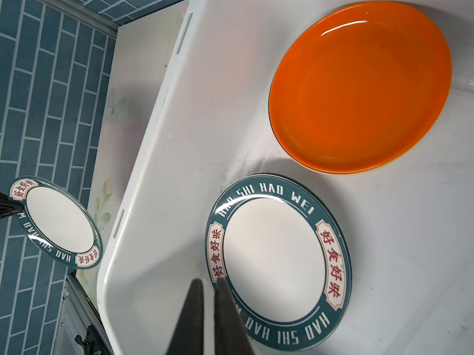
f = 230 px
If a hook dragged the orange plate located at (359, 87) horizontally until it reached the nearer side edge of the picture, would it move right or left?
right
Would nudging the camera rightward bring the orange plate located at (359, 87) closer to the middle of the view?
yes
